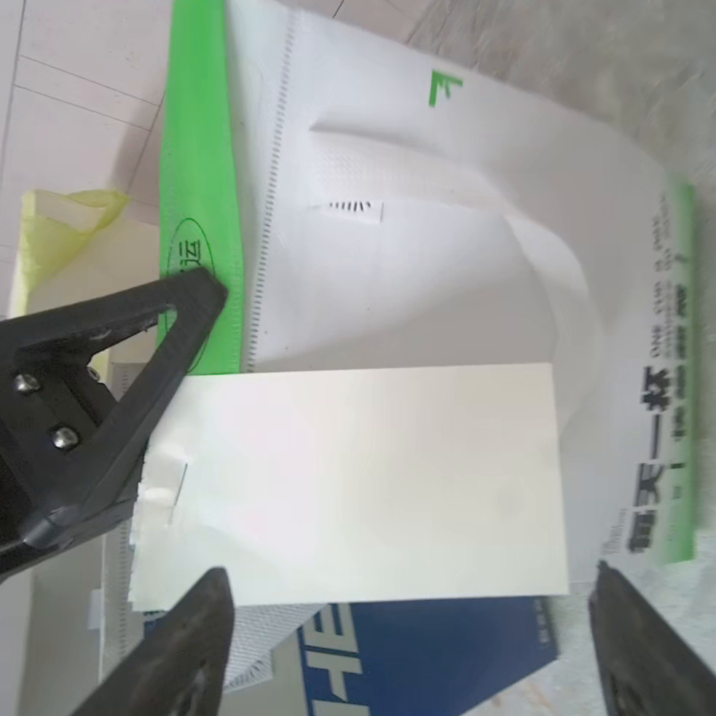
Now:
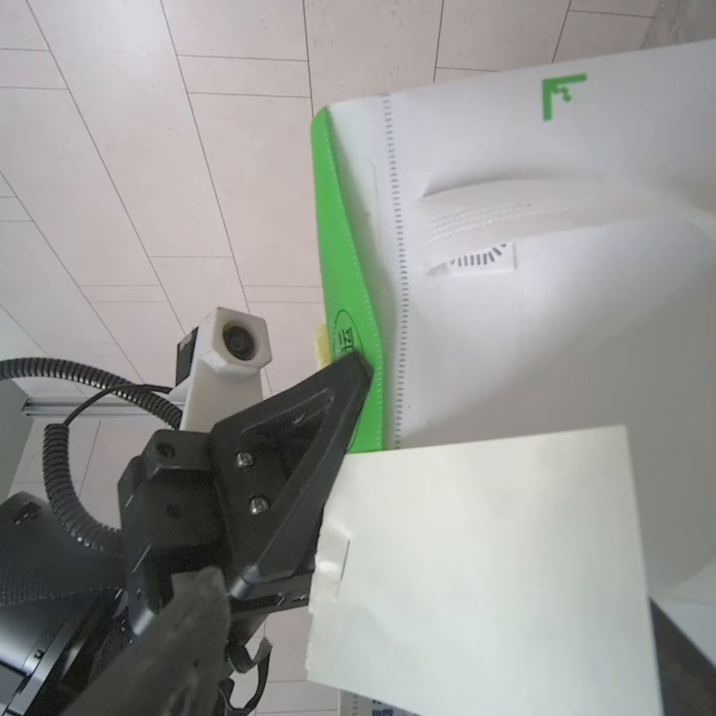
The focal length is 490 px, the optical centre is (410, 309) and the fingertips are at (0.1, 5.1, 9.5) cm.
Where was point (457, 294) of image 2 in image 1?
[322, 233]
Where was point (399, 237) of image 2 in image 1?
[274, 160]
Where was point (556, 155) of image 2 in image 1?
[435, 137]
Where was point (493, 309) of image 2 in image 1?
[352, 255]
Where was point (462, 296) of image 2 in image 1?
[327, 235]
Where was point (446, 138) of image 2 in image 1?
[345, 82]
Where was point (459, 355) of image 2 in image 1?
[318, 291]
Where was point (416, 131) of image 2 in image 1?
[316, 62]
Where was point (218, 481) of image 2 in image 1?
out of view
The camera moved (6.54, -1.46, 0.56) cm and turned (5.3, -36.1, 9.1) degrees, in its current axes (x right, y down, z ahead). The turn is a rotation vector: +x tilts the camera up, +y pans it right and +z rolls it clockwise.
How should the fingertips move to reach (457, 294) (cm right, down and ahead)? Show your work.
Match in image 1: (322, 233)
Lens distortion: small
Without the rotation = (322, 233) rotated by (-5.3, 36.1, -9.1) degrees = (637, 265)
Disparity in x = 637 - 457 = 180 px
Pixels from centre = 637 - 410 = 227 px
Depth = (focal length · move right - pixels from centre · move ahead) / disparity = (490 · 6.54 - 227 · 0.56) / 180 = (3204.6 - 127.12) / 180 = 3077.48 / 180 = 17.1 cm
Right of the camera = (x - centre x) · depth / focal length = (457 - 410) · 17.1 / 490 = 1.6 cm
Down from the camera = (y - centre y) · depth / focal length = (294 - 309) · 17.1 / 490 = -0.5 cm
From the fingertips = (right, down, depth) - fingertips = (1.6, -0.5, 17.1) - (0.1, 5.1, 9.5) = (1.5, -5.6, 7.6) cm
Between the fingers? no
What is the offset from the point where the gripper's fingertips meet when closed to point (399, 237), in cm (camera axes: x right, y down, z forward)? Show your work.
Match in image 1: (274, 160)
Lens distortion: small
Without the rotation = (274, 160) rotated by (-5.3, 36.1, -9.1) degrees = (573, 205)
Disparity in x = 573 - 399 = 174 px
Pixels from centre = 573 - 410 = 163 px
Depth = (focal length · move right - pixels from centre · move ahead) / disparity = (490 · 6.54 - 163 · 0.56) / 174 = (3204.6 - 91.28) / 174 = 3113.32 / 174 = 17.9 cm
Right of the camera ≈ -0.4 cm
Down from the camera ≈ -2.4 cm
From the fingertips = (right, down, depth) - fingertips = (-0.4, -2.4, 17.9) - (0.1, 5.1, 9.5) = (-0.5, -7.5, 8.4) cm
Between the fingers? no
